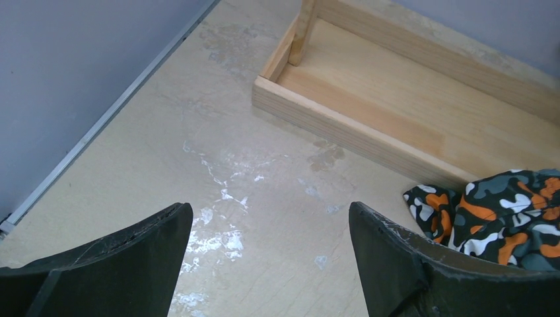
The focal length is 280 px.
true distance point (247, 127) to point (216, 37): 6.9 inches
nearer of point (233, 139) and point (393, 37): point (233, 139)
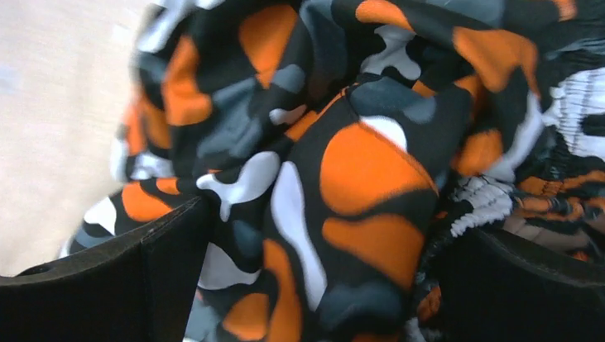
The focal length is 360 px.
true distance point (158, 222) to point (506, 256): 3.9 inches
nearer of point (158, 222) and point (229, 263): point (158, 222)
